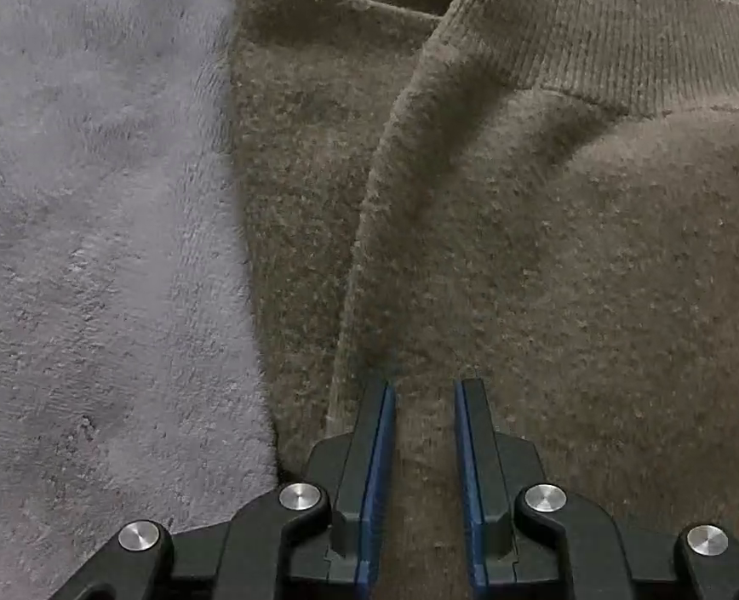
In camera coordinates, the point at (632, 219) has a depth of 12.0 cm.
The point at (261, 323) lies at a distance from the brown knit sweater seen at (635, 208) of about 9.9 cm.
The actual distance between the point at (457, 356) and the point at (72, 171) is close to 11.8 cm.
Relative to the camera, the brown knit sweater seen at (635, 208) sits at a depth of 12.0 cm.
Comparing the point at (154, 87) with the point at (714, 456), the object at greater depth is the point at (154, 87).
